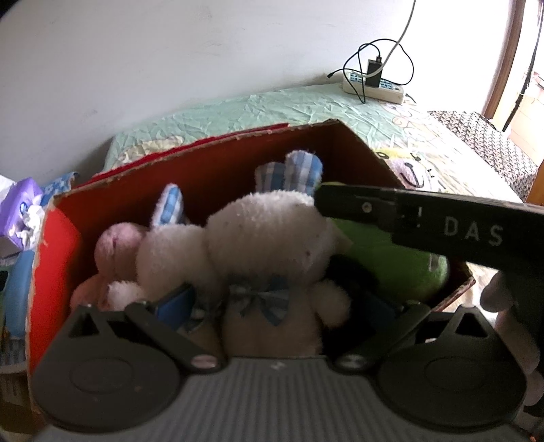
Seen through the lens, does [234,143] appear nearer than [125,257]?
No

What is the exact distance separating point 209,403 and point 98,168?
2.180 feet

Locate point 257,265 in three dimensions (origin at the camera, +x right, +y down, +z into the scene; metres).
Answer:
(-0.012, 0.020, 0.129)

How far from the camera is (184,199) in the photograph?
22.3cm

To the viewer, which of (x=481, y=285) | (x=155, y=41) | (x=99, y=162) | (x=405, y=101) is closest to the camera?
(x=481, y=285)

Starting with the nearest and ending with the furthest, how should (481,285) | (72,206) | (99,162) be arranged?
(72,206) < (481,285) < (99,162)

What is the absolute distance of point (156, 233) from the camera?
0.149 meters

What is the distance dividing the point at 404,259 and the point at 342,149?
0.449 feet

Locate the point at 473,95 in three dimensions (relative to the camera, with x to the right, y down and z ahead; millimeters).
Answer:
(930, -633, 830)

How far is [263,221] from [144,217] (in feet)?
0.500

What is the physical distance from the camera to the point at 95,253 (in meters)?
0.163

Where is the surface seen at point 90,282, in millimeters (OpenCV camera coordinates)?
(-157, 47, 161)

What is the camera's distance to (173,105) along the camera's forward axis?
495 mm

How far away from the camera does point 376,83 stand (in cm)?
51.8

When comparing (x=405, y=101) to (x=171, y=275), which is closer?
(x=171, y=275)

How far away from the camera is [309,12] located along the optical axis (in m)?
0.432

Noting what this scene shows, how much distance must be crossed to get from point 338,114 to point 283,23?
0.844ft

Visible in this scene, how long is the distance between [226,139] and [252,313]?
0.140 meters

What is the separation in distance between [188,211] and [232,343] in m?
0.145

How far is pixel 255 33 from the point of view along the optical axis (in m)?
0.440

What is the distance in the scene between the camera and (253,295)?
5.18 inches

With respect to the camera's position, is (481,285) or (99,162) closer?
(481,285)

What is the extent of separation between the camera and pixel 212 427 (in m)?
0.036
